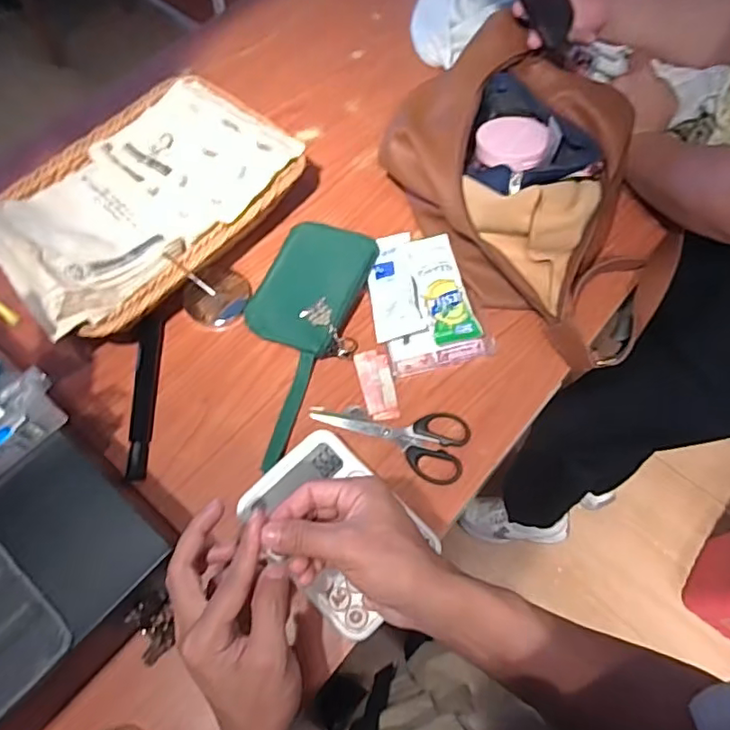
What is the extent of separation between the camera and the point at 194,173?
0.570 meters

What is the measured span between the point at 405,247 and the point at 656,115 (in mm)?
342

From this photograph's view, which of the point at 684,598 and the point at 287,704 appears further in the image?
the point at 684,598

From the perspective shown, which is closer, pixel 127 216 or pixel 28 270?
pixel 28 270

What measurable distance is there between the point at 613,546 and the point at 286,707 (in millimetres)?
1235

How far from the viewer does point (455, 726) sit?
1.224ft

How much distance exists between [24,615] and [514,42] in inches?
25.85

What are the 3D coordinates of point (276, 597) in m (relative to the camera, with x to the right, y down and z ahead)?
(-0.054, 0.145, 0.350)

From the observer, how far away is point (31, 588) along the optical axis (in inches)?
15.44

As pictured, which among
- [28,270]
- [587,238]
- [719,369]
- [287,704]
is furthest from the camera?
[719,369]

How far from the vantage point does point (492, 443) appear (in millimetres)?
530

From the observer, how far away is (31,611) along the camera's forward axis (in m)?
0.383

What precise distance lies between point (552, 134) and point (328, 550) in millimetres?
474

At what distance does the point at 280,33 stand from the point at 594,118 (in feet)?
1.424

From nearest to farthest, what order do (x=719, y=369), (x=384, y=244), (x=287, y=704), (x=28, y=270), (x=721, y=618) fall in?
1. (x=287, y=704)
2. (x=28, y=270)
3. (x=384, y=244)
4. (x=719, y=369)
5. (x=721, y=618)

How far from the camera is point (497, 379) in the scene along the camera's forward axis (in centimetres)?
55.6

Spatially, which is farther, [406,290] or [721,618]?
[721,618]

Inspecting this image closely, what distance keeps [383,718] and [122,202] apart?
0.534 metres

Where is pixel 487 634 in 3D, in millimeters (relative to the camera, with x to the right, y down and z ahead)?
(76, 168, 345)

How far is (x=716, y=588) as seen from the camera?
4.252 feet

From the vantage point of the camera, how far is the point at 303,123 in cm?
69.9

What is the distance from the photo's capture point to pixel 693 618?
126.2 centimetres

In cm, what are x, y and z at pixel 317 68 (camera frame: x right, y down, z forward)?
(-5.8, -37.7, 73.9)
